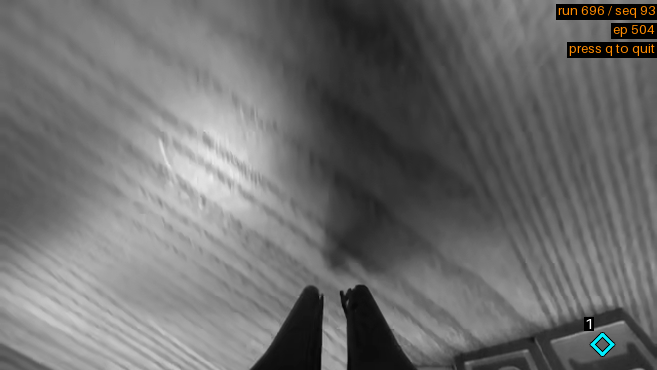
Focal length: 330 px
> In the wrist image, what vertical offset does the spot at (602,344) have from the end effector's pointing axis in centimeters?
Down by 2.0 centimetres.
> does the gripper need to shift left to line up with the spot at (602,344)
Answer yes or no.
No.
